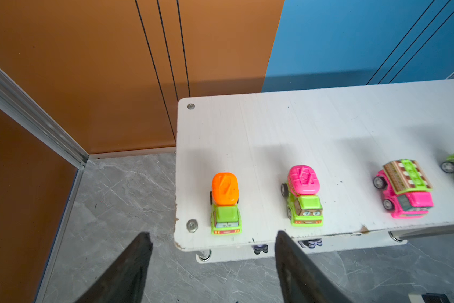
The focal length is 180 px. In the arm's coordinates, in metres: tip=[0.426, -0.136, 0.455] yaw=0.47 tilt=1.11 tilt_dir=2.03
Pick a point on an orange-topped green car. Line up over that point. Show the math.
Orange-topped green car: at (225, 203)
Going straight down, the gripper lands at: (208, 275)
Offset right in the image ≈ 0.015 m
Offset up in the image ≈ 0.040 m
Image right, in the arm's axes = (cos(yaw), sin(yaw)) = (cos(0.47), sin(0.47)) = (0.892, 0.453)
Image up, in the arm's axes = (-sin(yaw), cos(yaw)) = (-0.453, 0.892)
Move = offset right × image right + offset up × image up = 0.015 × (0.892, 0.453) + 0.040 × (-0.453, 0.892) = (-0.005, 0.042) m
Target = tip + move = (0.426, -0.136) + (-0.005, 0.042) = (0.421, -0.094) m
Distance to move = √((-0.005)² + 0.042²) = 0.042 m
Lined up to begin with (within 0.02 m)? 0.042 ≥ 0.02, so no
